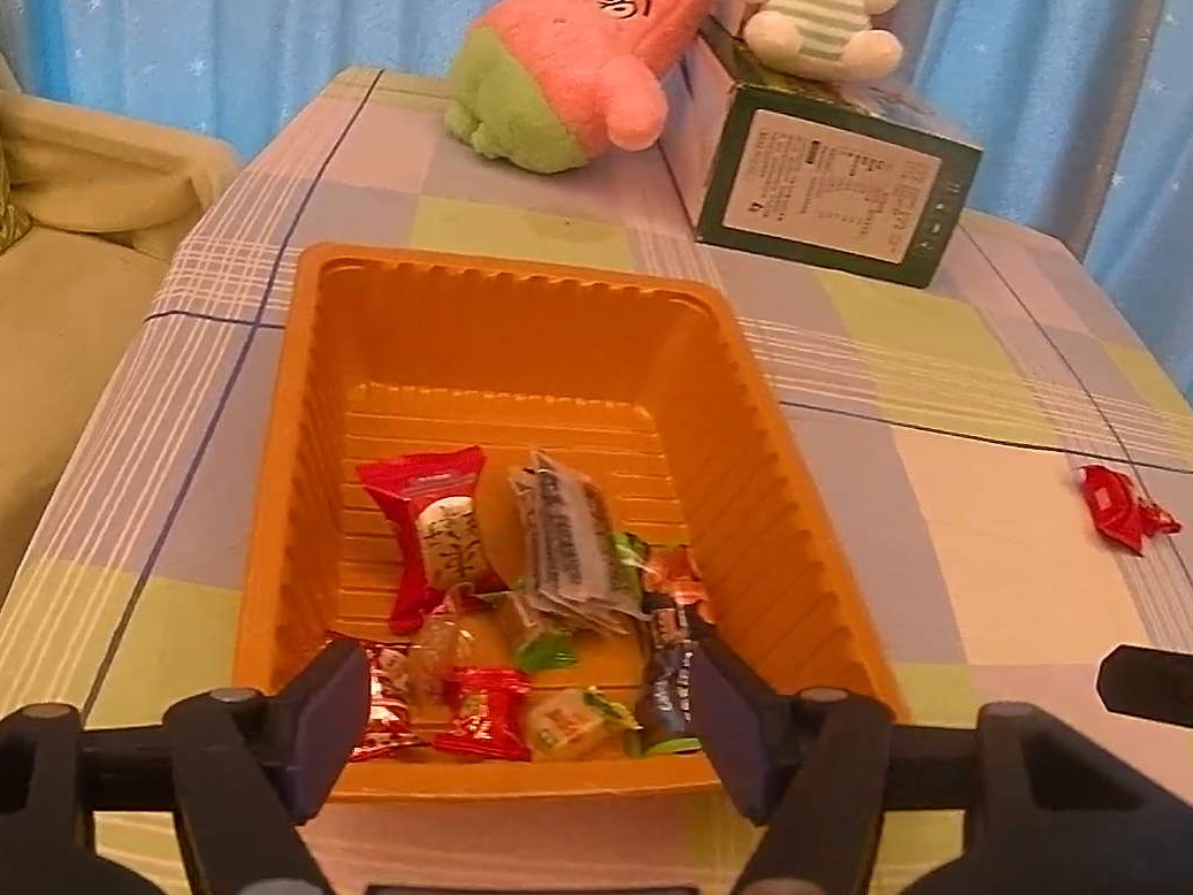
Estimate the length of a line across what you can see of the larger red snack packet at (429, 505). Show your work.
Physical size ≈ 5.4 cm
Opposite edges: (418, 453), (447, 590)
Size in pixels = √((447 - 418)² + (590 - 453)²) = 140 px
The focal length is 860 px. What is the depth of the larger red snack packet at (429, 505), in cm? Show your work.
Depth = focal length · physical size / size in pixels = 860 · 5.4 / 140 = 33.2 cm
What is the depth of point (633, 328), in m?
0.431
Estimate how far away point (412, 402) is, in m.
0.422
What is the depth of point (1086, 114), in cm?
74.0
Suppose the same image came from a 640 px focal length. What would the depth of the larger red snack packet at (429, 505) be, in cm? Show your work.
Depth = focal length · physical size / size in pixels = 640 · 5.4 / 140 = 24.7 cm
